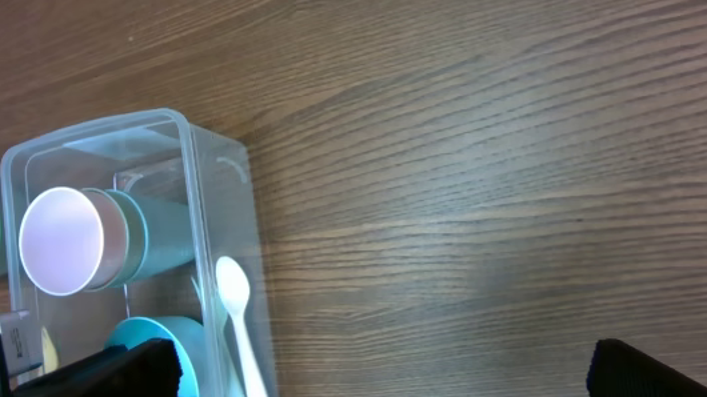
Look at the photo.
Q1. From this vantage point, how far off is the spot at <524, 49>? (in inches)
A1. 13.1 in

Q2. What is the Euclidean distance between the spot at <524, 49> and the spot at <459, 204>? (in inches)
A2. 5.2 in

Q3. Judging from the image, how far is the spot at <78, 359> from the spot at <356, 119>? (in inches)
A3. 14.1 in

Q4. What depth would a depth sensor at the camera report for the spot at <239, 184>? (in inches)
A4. 15.4 in

